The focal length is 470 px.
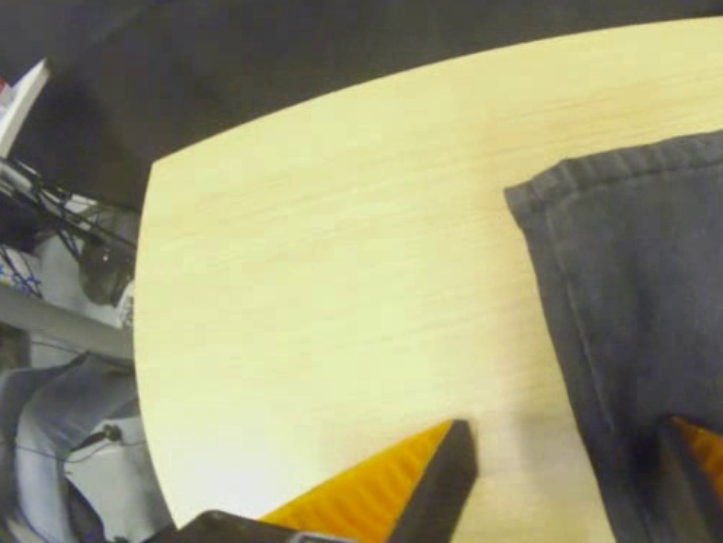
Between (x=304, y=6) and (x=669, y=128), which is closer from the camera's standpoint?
(x=669, y=128)

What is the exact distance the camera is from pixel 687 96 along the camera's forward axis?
168 mm

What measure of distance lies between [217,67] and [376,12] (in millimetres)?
312

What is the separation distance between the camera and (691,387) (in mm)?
137

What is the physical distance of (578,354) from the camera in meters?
0.16

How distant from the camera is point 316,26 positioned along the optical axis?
2.203 feet

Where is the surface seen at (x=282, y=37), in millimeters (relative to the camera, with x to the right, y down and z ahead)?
(-172, -420, 692)

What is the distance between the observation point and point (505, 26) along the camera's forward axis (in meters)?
0.65

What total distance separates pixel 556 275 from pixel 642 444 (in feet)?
0.28

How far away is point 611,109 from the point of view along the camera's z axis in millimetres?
185

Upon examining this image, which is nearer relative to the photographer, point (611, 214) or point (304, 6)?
point (611, 214)

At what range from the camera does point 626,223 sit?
0.17 meters

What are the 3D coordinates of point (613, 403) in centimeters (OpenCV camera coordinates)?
(9.0, 6.0, 15.2)

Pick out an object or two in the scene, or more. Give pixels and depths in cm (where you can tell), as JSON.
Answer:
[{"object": "cuffs", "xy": [712, 147], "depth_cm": 15.1}, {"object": "counter", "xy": [336, 243]}]

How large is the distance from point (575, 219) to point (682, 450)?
0.11 meters

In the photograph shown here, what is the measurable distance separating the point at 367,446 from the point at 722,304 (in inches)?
6.60

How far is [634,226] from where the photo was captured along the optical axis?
0.16m
